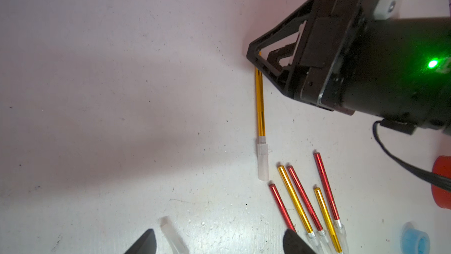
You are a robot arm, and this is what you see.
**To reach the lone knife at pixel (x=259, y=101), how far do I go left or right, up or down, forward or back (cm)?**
Right by 5.0 centimeters, then up by 4.0 centimeters, then forward by 14.1 centimeters.

